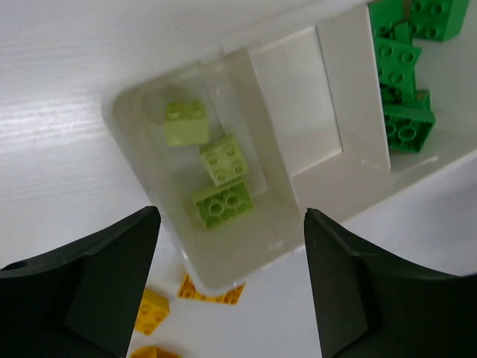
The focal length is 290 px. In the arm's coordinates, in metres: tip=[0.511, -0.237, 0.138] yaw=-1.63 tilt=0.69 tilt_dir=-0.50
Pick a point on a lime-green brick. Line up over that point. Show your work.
Lime-green brick: pixel (224, 162)
Going straight down, the gripper lands at: (188, 167)
Gap right in the image ≈ 0.028 m
Gap up in the image ≈ 0.007 m
Image right, in the arm's axes = (cos(yaw), sin(yaw)) = (cos(-1.63), sin(-1.63)) = (-0.059, -0.998)
Image up, in the arm's axes = (-sin(yaw), cos(yaw)) = (0.998, -0.059)
Move = gap right × image right + gap up × image up = 0.028 × (-0.059, -0.998) + 0.007 × (0.998, -0.059) = (0.005, -0.028) m
New position = tip + move = (0.511, -0.237) + (0.005, -0.028) = (0.516, -0.265) m
Length of the move = √(0.005² + (-0.028)²) = 0.028 m
Already lined up (within 0.02 m)? 0.028 ≥ 0.02, so no
